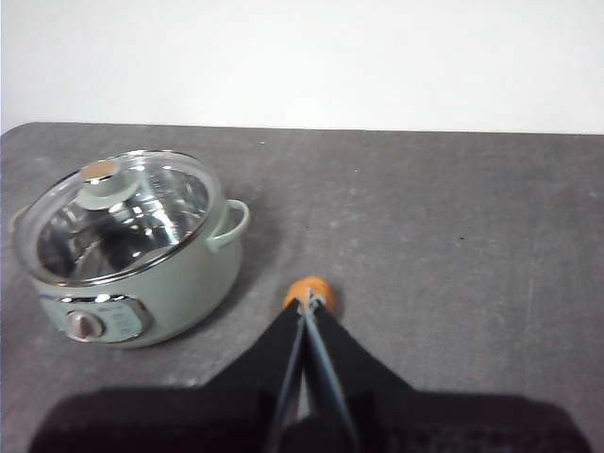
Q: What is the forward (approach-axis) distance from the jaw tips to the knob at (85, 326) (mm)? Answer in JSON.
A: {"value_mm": 264}
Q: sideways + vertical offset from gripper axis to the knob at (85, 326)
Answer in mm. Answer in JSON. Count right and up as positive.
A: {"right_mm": -234, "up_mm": -188}
